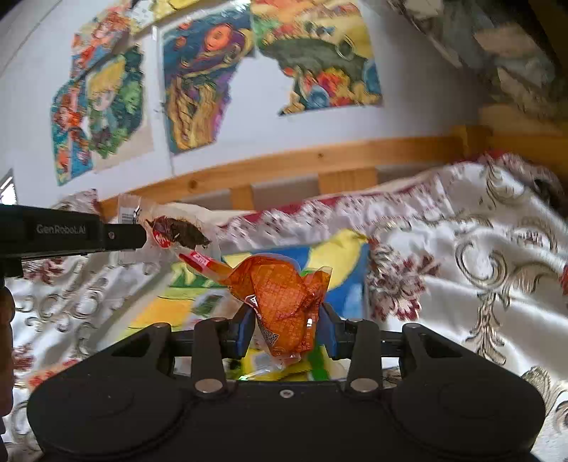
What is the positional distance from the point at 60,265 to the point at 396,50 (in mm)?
891

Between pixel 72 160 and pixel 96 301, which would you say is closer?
pixel 96 301

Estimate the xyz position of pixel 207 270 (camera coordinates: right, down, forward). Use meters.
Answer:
(-0.050, 0.016, 0.160)

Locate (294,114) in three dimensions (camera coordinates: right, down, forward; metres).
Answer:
(0.016, -0.293, 0.545)

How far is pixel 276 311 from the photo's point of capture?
13.0 centimetres

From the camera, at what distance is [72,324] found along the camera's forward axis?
303 millimetres

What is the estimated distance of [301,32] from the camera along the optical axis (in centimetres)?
47.2

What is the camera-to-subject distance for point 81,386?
43 millimetres

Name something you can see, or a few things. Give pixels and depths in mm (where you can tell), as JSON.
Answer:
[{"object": "orange-wrapped snack", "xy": [280, 302], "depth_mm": 132}, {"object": "clear-wrapped dark brown snack", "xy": [181, 233]}]

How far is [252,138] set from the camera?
0.575m

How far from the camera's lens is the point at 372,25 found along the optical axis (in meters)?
0.438

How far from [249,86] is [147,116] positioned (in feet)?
0.956

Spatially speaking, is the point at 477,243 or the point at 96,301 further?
the point at 96,301

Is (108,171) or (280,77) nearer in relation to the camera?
(280,77)

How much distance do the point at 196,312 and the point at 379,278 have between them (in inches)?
9.07

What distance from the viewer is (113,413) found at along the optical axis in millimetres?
38

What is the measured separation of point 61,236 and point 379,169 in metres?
0.520

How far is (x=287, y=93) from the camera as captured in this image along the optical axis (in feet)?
1.742
